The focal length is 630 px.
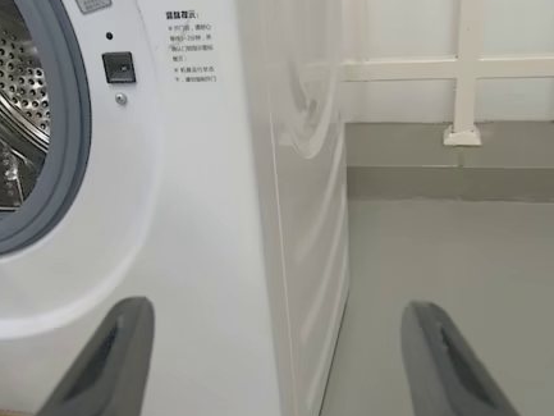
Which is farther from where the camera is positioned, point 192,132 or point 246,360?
point 246,360

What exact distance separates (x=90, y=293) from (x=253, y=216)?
0.18 m

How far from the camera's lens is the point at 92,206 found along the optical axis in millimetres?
511

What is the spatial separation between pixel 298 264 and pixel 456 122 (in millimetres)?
783

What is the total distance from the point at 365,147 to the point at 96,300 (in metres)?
0.86

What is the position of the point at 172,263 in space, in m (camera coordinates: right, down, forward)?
(-0.082, 0.043, 0.497)

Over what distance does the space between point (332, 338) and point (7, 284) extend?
1.382 ft

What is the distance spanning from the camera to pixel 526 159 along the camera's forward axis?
3.959 feet

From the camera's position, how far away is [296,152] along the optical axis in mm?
565

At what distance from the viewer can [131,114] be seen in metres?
0.46

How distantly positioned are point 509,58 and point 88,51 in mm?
960

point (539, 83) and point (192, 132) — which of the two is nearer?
point (192, 132)

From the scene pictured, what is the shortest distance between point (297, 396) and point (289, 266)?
13.9cm

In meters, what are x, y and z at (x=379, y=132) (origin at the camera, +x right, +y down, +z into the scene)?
(0.214, -0.159, 1.351)

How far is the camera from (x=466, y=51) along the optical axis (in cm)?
119.6

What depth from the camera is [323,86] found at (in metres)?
0.67

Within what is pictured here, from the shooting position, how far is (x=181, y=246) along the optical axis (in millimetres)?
488

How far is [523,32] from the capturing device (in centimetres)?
121.8

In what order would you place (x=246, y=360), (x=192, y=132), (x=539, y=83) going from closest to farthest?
(x=192, y=132), (x=246, y=360), (x=539, y=83)

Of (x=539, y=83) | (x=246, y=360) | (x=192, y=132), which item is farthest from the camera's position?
(x=539, y=83)

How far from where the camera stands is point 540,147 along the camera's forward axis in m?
1.25

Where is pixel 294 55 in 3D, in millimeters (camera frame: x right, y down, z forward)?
(15, -129, 541)
